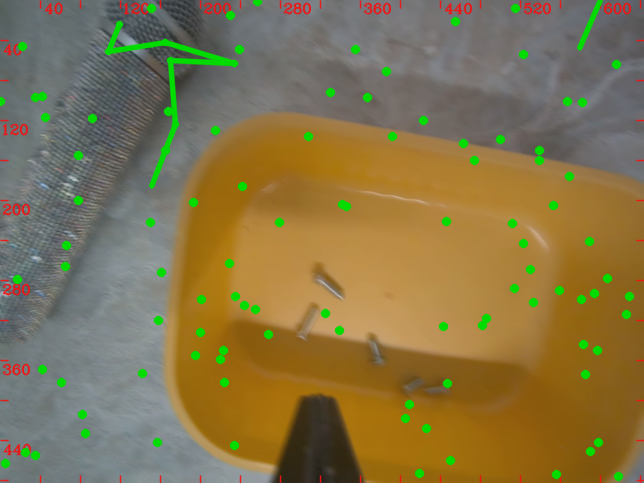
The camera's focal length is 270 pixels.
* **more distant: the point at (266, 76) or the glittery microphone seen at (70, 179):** the point at (266, 76)
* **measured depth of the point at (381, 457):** 14.6 cm
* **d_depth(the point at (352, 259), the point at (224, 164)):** 5.3 cm
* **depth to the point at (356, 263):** 18.5 cm
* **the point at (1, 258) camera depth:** 15.5 cm
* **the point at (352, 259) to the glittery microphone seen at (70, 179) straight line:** 17.1 cm
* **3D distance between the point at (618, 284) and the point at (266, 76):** 23.6 cm
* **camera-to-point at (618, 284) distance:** 14.6 cm
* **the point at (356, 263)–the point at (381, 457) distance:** 10.6 cm
